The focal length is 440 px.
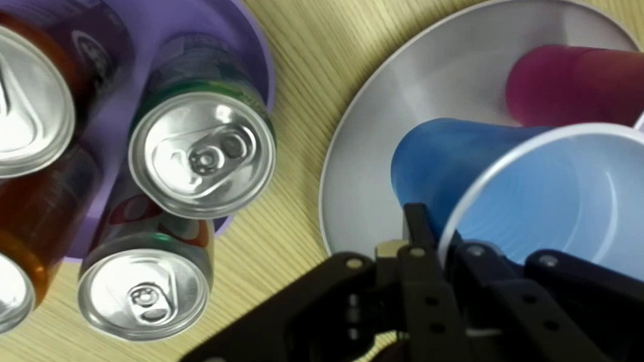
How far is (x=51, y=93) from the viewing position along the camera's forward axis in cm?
15.6

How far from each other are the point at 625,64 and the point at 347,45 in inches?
5.97

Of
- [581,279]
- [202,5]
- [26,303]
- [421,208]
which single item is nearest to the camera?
[581,279]

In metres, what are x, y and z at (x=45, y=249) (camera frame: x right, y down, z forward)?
(-0.116, 0.029, 0.191)

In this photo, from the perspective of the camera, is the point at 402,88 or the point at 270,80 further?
the point at 402,88

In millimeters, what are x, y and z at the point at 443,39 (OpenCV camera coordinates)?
(76, -89, 276)

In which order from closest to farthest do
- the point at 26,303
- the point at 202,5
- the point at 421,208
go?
the point at 421,208, the point at 26,303, the point at 202,5

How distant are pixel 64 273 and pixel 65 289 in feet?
0.049

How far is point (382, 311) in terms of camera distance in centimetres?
12.4

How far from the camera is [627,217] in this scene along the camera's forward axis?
0.525 ft

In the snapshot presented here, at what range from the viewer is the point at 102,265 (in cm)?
18.8

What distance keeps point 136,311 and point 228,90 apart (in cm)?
10.7

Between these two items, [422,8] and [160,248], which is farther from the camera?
[422,8]

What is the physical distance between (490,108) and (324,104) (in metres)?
0.117

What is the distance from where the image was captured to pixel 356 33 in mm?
269

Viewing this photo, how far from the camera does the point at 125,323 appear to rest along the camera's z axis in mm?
202

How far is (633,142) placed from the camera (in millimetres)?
131

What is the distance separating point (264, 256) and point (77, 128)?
0.642ft

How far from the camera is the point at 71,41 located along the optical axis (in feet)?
0.569

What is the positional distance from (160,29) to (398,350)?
22.3 cm

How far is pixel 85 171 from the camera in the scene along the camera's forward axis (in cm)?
25.1

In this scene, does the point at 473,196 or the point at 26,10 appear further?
the point at 26,10

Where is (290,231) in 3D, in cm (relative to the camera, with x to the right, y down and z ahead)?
(-2.3, 3.8, 33.2)
